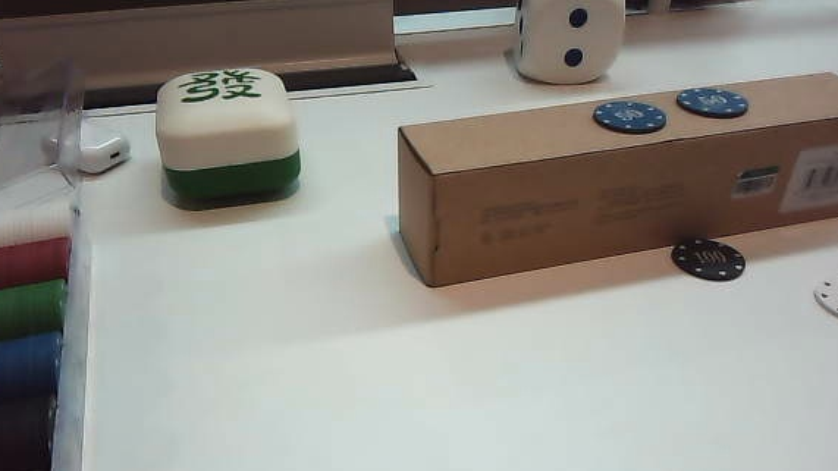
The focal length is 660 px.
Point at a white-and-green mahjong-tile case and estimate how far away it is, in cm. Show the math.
Location: (228, 137)
Endpoints: (159, 146), (295, 127)
Size in the image = sqrt((295 - 159)^2 + (146 - 127)^2) = 137 px
Real size: about 8.4 cm
Depth = focal length * real size / size in the image = 660 * 8.4 / 137 = 40.5 cm
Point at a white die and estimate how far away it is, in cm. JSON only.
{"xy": [570, 24], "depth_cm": 56.2}
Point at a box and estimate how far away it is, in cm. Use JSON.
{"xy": [614, 195], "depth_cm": 36.1}
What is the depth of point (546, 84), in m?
0.60
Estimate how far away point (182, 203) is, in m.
0.44
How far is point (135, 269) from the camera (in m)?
0.38
